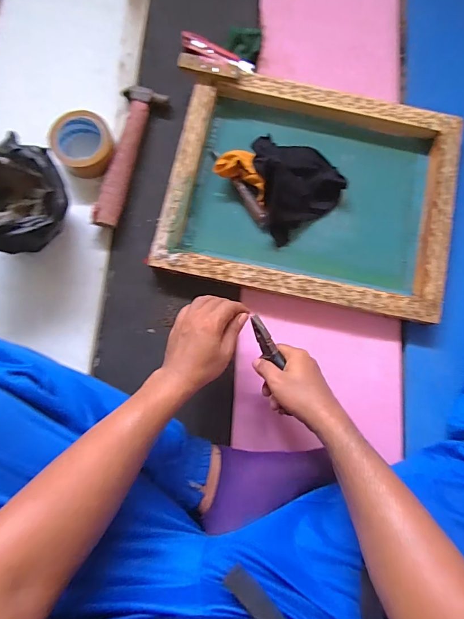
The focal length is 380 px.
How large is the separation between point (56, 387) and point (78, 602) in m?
0.223

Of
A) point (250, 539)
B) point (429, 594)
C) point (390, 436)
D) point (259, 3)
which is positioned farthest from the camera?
point (259, 3)

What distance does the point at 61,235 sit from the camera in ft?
2.062

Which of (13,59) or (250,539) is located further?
(13,59)

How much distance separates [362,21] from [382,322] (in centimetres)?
55.9

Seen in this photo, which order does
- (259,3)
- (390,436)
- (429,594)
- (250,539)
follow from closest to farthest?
1. (429,594)
2. (250,539)
3. (390,436)
4. (259,3)

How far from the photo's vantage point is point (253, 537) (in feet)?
1.576

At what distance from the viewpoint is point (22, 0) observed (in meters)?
0.645

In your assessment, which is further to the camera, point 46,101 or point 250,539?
point 46,101

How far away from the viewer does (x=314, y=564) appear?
45.5 centimetres

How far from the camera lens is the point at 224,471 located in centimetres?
55.0

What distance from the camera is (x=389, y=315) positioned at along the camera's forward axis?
623 millimetres

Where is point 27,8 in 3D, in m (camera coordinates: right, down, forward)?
(-0.364, -0.535, 0.645)

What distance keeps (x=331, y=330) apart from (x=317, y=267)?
0.111 meters

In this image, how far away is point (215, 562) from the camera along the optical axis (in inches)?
17.79

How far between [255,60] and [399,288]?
48.7 centimetres

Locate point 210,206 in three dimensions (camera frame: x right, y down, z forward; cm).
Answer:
(-3.8, -17.9, 64.7)

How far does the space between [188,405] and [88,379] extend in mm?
157

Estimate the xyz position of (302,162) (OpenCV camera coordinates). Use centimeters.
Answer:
(12.2, -25.4, 63.3)

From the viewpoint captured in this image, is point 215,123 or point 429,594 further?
point 215,123

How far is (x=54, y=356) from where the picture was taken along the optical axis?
61.2 cm

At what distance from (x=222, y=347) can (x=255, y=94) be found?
445 mm

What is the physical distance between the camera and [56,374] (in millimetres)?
499
